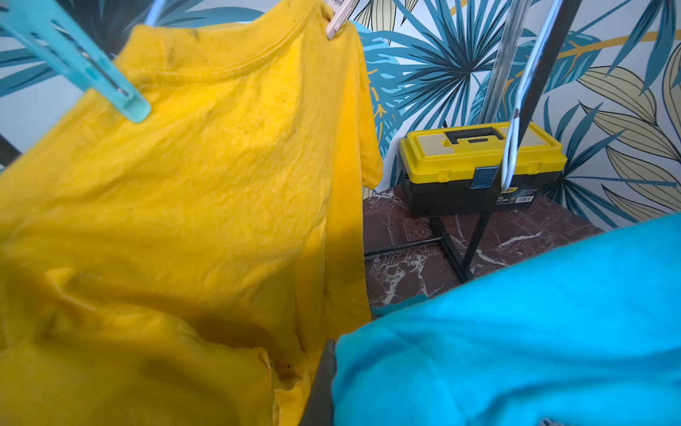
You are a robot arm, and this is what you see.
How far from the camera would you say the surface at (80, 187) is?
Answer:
The surface at (80, 187) has a depth from the camera of 9.9 cm.
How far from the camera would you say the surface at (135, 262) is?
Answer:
The surface at (135, 262) has a depth from the camera of 12.3 cm.
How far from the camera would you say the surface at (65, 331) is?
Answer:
The surface at (65, 331) has a depth from the camera of 10.4 cm.
